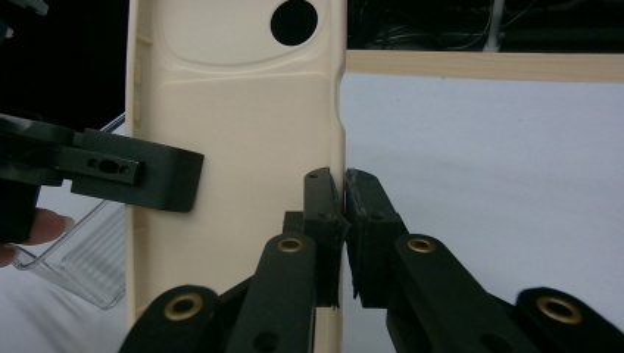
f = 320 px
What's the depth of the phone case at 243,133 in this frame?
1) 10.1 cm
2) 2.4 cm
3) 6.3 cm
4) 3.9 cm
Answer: 1)
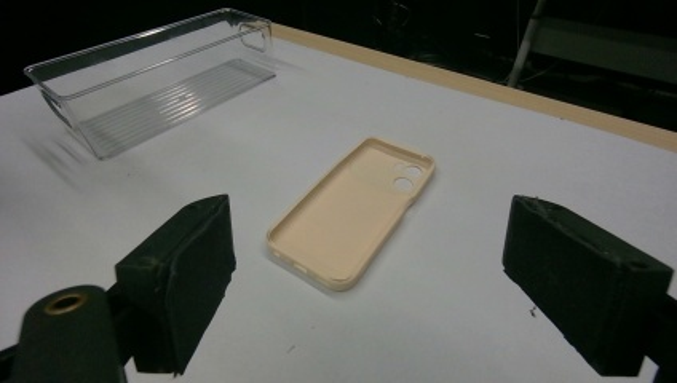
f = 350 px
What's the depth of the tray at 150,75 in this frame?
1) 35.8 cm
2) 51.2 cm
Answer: 1)
